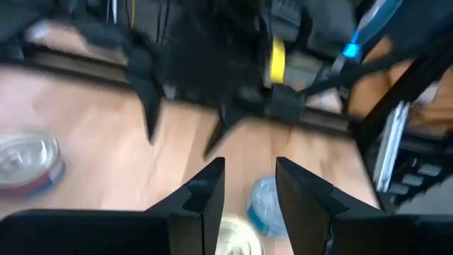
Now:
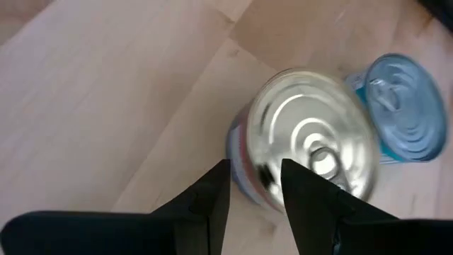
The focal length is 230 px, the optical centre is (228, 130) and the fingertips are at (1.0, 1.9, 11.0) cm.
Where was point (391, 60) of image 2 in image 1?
[263, 181]
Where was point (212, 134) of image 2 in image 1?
out of view
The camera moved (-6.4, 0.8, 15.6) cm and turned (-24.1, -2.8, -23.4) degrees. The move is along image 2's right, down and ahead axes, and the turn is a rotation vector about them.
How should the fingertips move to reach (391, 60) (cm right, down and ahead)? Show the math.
In image 1: (263, 181)
Lens distortion: small
Without the rotation = (263, 181) rotated by (24.1, 2.8, 23.4) degrees = (270, 98)
Parallax in x = 270 - 391 = -121 px
Pixels from centre = 270 - 228 = 42 px
Depth = (focal length × move right - pixels from centre × move ahead) / parallax = (230 × (-6.4) - 42 × 15.6) / (-121) = (-1472 - 655.2) / (-121) = -2127.2 / (-121) = 17.6 cm
Right of the camera ≈ 12.7 cm
Down from the camera ≈ -5.4 cm
From the fingertips = (right, down, depth) - fingertips = (12.7, -5.4, 17.6) - (1.0, 1.9, 11.0) = (11.7, -7.3, 6.6) cm
Is that point where the fingertips would close? no
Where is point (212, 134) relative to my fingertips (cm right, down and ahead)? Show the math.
In image 1: out of view, so can't triangulate
Depth by eye ≈ 14.9 cm
Right of the camera = (x - centre x) × depth / focal length = (212 - 228) × 14.9 / 230 = -1.0 cm
Down from the camera = (y - centre y) × depth / focal length = (134 - 130) × 14.9 / 230 = 0.3 cm
From the fingertips = (right, down, depth) - fingertips = (-1.0, 0.3, 14.9) - (1.0, 1.9, 11.0) = (-2.0, -1.6, 3.9) cm
Is that point where the fingertips would close? no
